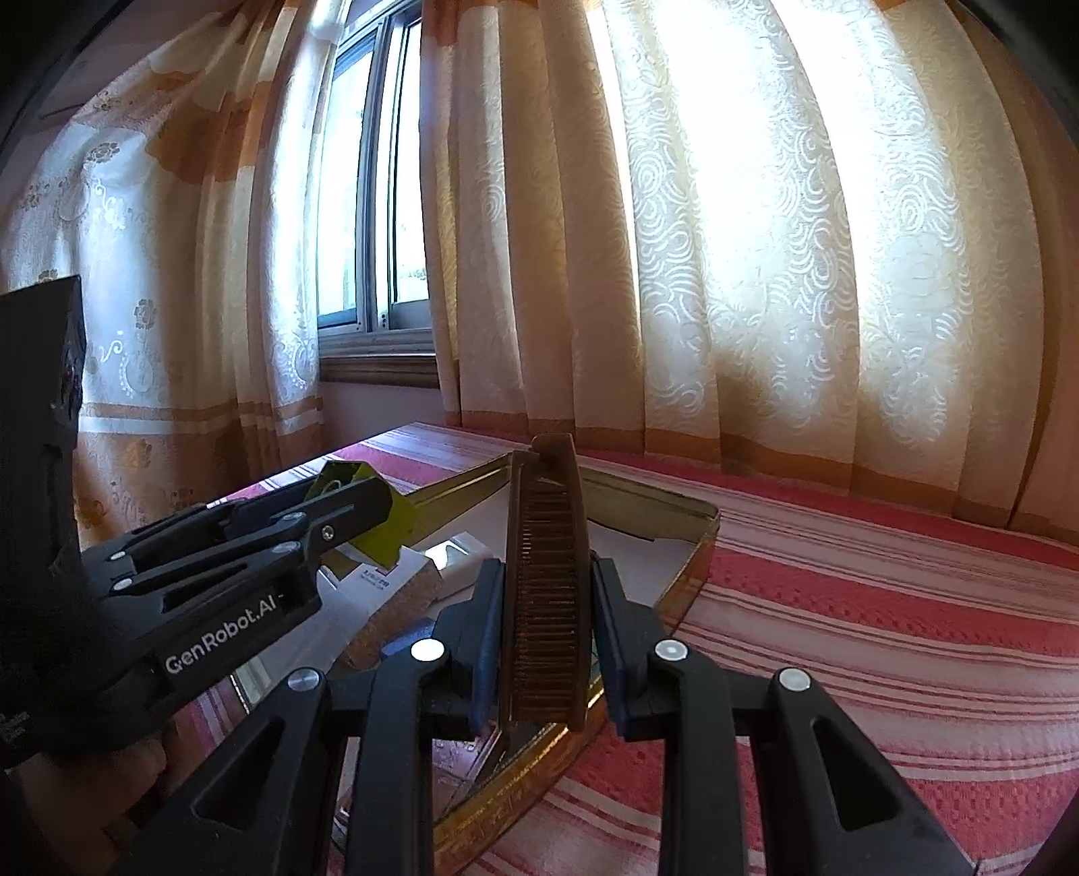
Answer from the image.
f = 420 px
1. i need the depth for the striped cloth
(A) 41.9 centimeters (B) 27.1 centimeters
(B)
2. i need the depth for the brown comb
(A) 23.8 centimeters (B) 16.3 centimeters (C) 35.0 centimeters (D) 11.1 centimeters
(D)
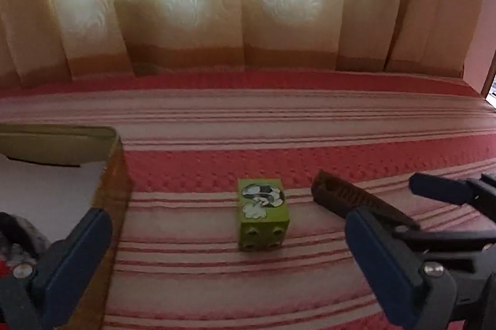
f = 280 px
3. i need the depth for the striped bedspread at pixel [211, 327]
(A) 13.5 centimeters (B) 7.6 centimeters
(A)
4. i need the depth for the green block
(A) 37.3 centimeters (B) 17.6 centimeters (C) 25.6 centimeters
(B)
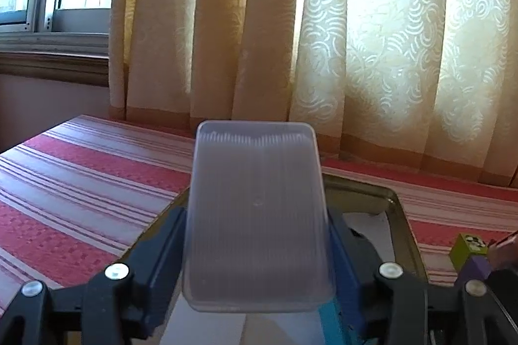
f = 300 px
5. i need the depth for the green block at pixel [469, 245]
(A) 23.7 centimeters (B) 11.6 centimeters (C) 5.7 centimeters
(A)
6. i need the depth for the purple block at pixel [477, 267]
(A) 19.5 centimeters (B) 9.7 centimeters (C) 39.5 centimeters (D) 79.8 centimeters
(A)
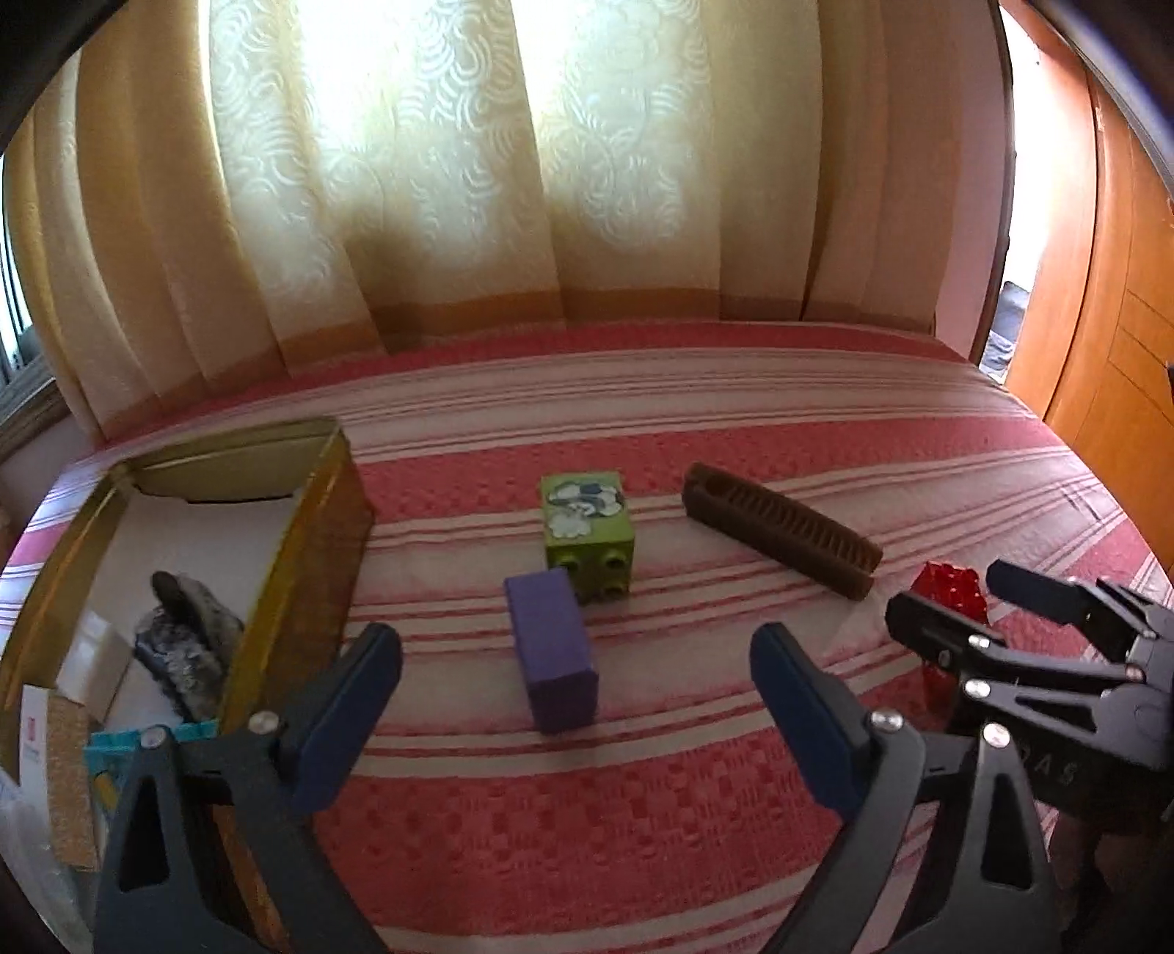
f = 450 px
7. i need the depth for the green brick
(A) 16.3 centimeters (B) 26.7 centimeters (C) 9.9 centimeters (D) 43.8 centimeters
(A)
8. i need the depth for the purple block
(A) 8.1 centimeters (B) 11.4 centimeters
(B)
